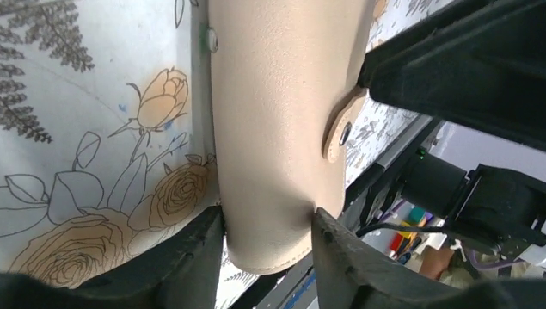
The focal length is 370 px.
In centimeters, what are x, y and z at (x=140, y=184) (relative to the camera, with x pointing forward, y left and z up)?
(11.4, 4.1, -0.9)

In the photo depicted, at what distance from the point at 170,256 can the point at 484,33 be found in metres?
0.119

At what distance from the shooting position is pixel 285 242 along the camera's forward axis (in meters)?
0.141

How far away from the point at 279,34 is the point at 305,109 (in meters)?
0.025

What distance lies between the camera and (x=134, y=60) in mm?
93

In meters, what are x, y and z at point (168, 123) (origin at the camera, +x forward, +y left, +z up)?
(0.112, 0.032, 0.009)

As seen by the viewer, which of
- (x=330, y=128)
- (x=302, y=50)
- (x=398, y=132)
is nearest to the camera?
(x=302, y=50)

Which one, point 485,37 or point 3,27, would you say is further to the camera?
point 485,37

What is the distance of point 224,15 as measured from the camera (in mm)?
100

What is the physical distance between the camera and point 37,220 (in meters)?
0.091

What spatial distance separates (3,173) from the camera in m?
0.079

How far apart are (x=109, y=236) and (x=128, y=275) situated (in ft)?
0.136

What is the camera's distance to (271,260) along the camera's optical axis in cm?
14.5

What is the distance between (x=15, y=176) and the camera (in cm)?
8.1

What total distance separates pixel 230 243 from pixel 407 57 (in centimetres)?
9.6

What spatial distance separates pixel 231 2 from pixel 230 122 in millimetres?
36

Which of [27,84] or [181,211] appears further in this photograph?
[181,211]

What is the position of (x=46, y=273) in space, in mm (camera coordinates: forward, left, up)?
(100, 63, -33)

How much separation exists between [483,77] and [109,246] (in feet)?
0.450

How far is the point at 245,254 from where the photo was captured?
0.145 metres

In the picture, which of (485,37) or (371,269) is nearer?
(371,269)

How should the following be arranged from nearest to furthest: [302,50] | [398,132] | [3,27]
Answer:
1. [3,27]
2. [302,50]
3. [398,132]

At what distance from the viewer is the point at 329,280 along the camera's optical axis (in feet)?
0.300
